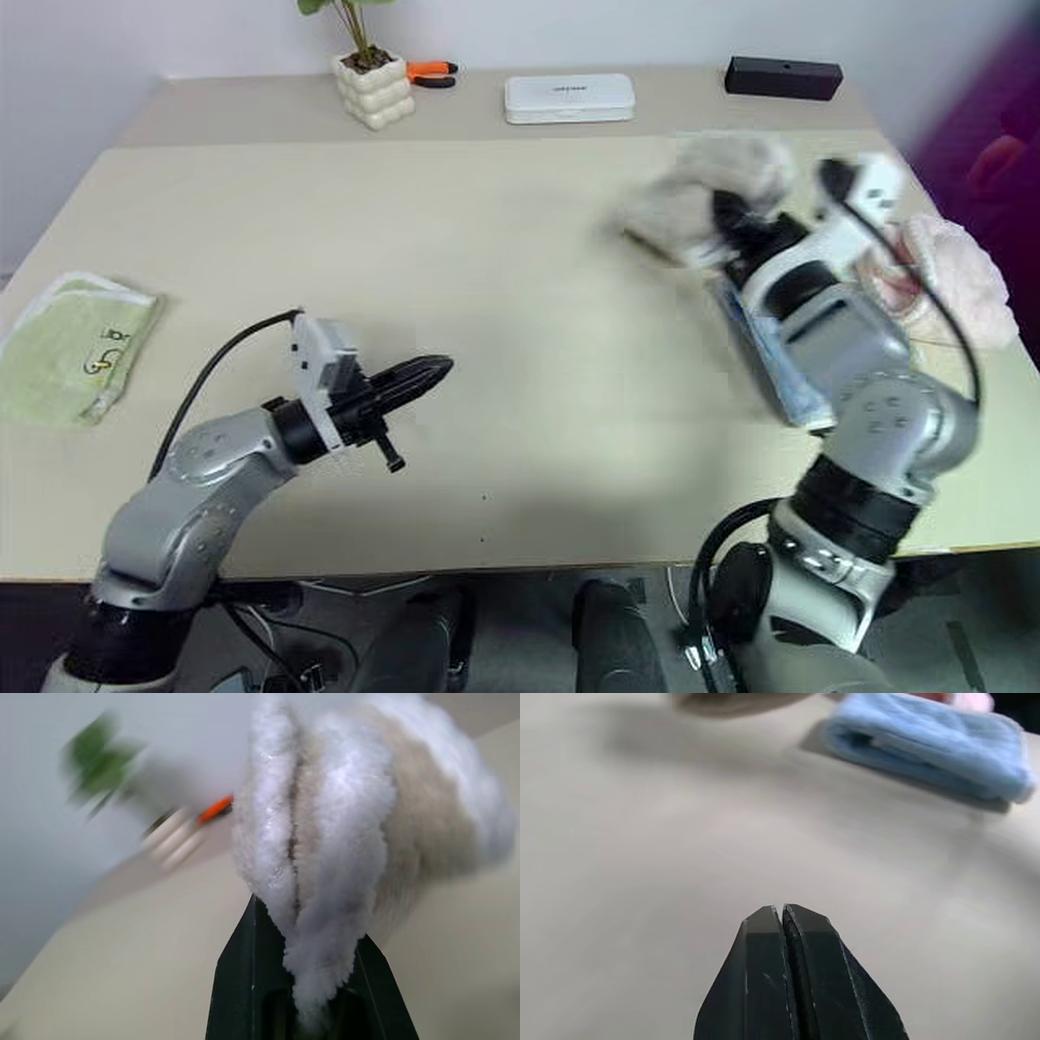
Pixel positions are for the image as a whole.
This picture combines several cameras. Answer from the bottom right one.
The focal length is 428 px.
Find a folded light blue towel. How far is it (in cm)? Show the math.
Location: (934, 743)
Endpoints: (833, 712), (1032, 774)
Size in pixels = sqrt((1032 - 833)^2 + (774 - 712)^2) = 208 px
Physical size ≈ 16.7 cm
Distance from the camera = focal length * physical size / size in pixels = 428 * 16.7 / 208 = 34.4 cm
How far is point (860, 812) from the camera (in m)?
0.30
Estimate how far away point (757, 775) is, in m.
0.31
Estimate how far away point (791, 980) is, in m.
0.07
